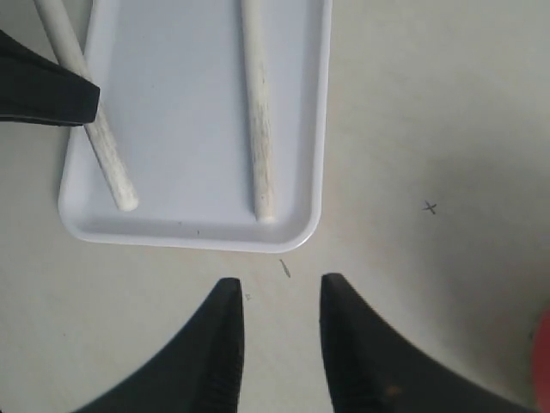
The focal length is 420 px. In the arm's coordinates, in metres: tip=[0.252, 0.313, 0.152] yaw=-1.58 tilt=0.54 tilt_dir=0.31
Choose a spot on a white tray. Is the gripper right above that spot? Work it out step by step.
White tray: at (165, 58)
Spot straight below the gripper: (316, 279)
Gap right in the image ≈ -0.124 m
Gap up in the image ≈ 0.173 m
Image right, in the arm's axes = (cos(yaw), sin(yaw)) = (cos(-1.58), sin(-1.58)) = (-0.009, -1.000)
Image up, in the arm's axes = (-sin(yaw), cos(yaw)) = (1.000, -0.009)
Move = gap right × image right + gap up × image up = -0.124 × (-0.009, -1.000) + 0.173 × (1.000, -0.009) = (0.174, 0.122) m
Target = tip + move = (0.252, 0.313) + (0.174, 0.122) = (0.426, 0.435) m
Length of the move = √(0.174² + 0.122²) = 0.213 m
Lined up (within 0.02 m)? 0.213 ≥ 0.02, so no
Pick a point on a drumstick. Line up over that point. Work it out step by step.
Drumstick: at (254, 90)
Spot straight below the gripper: (316, 279)
Gap right in the image ≈ -0.048 m
Gap up in the image ≈ 0.141 m
Image right, in the arm's axes = (cos(yaw), sin(yaw)) = (cos(-1.58), sin(-1.58)) = (-0.009, -1.000)
Image up, in the arm's axes = (-sin(yaw), cos(yaw)) = (1.000, -0.009)
Move = gap right × image right + gap up × image up = -0.048 × (-0.009, -1.000) + 0.141 × (1.000, -0.009) = (0.141, 0.047) m
Target = tip + move = (0.252, 0.313) + (0.141, 0.047) = (0.393, 0.360) m
Length of the move = √(0.141² + 0.047²) = 0.149 m
Lined up already (within 0.02 m)? 0.149 ≥ 0.02, so no
